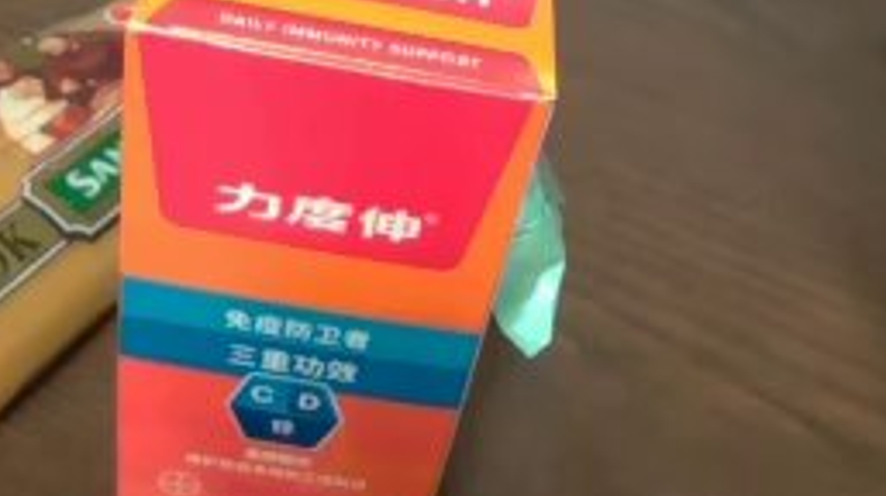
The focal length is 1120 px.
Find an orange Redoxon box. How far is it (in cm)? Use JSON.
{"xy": [336, 246], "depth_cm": 19.7}
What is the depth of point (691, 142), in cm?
42.9
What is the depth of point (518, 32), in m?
0.190
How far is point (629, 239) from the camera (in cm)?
37.7
